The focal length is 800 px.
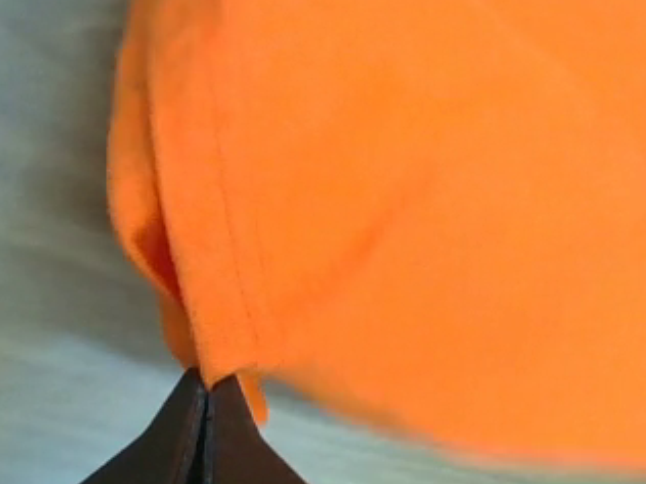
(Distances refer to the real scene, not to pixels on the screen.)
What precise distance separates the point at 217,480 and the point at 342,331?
173 mm

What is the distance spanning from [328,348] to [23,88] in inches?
4.78

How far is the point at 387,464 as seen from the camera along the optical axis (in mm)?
300

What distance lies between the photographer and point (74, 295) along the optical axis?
0.768 feet

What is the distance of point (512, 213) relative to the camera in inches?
12.10

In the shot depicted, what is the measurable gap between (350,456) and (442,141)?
0.386 feet

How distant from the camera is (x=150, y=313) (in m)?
0.25

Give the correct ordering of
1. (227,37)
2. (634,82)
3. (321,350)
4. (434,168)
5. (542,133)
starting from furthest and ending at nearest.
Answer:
(634,82) > (542,133) > (434,168) > (321,350) > (227,37)

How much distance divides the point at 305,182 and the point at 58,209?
7.6 cm

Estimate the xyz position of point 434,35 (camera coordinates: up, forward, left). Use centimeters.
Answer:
(7.2, 29.1, -3.8)

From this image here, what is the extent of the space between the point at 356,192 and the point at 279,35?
0.183 ft

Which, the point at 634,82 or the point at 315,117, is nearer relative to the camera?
the point at 315,117

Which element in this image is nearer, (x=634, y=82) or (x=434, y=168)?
(x=434, y=168)

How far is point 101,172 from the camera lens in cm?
23.8

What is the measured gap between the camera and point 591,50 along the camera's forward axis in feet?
1.14

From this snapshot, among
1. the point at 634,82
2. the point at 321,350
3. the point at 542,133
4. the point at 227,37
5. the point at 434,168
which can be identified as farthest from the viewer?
the point at 634,82

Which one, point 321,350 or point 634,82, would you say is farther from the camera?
point 634,82

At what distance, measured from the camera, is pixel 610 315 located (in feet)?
1.10

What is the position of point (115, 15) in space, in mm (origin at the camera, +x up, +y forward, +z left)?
(68, 240, 63)

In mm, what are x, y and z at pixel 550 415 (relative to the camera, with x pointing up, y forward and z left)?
(-67, 316, -88)

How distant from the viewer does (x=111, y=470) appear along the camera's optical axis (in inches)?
3.63

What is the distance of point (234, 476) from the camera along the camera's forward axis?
9.1 centimetres

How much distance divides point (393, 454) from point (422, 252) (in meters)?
0.08
